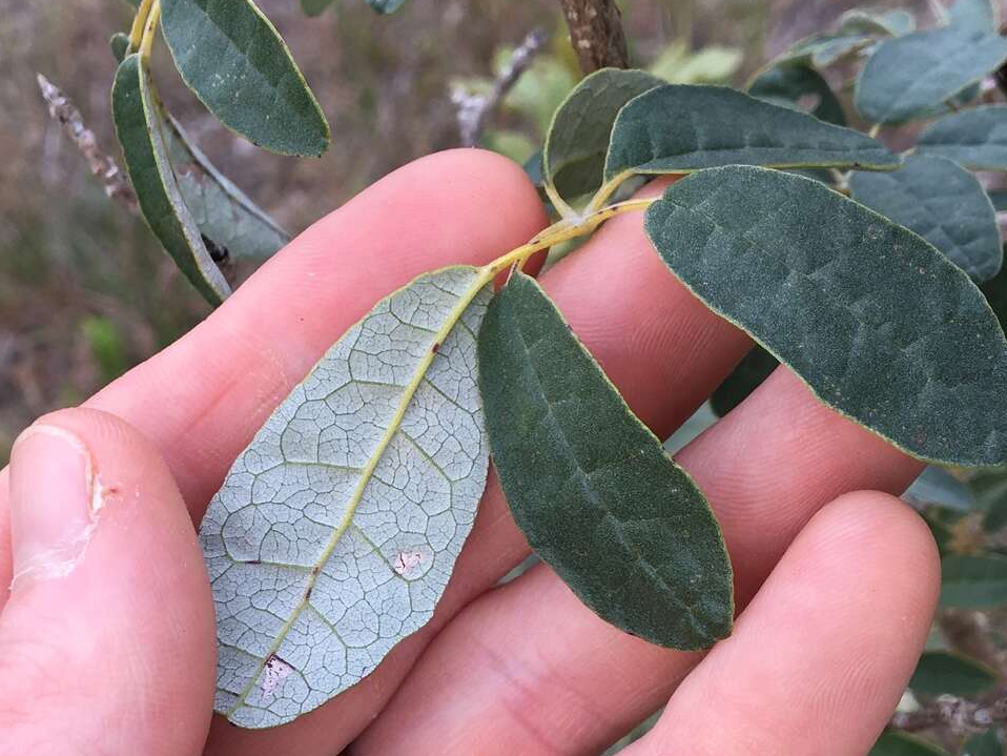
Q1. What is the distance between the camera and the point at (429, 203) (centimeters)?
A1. Depth: 22.5 cm.

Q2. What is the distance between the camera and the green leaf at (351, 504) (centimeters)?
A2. Depth: 20.3 cm.

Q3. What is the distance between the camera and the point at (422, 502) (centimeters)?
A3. Depth: 20.4 cm.

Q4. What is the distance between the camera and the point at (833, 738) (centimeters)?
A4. Depth: 21.4 cm.

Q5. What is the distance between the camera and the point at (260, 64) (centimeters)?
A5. Depth: 18.3 cm.

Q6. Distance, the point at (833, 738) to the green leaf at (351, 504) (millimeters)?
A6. Estimated: 59 mm.

